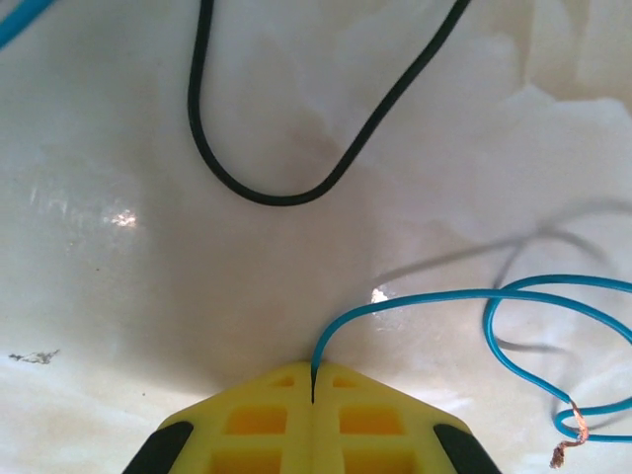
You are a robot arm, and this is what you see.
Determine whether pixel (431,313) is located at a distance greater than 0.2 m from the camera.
No.
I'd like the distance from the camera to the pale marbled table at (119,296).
0.077 m.
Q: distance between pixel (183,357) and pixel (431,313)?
0.056 m.
